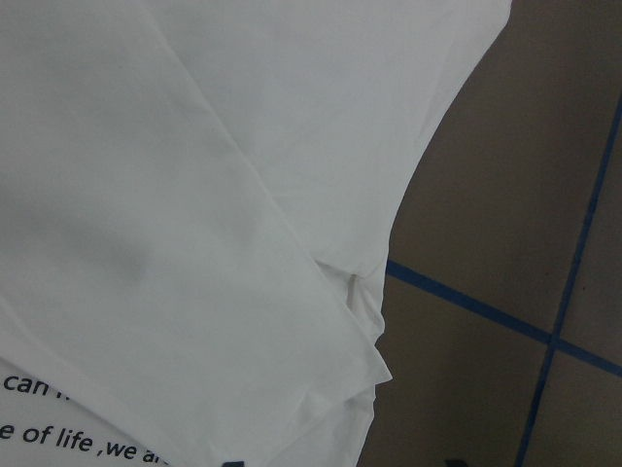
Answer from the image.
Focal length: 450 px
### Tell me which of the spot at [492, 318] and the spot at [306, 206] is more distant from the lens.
spot at [492, 318]

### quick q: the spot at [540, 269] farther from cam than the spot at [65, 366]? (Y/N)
Y

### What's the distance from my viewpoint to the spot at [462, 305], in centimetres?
34.3

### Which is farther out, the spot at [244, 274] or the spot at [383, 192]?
spot at [383, 192]

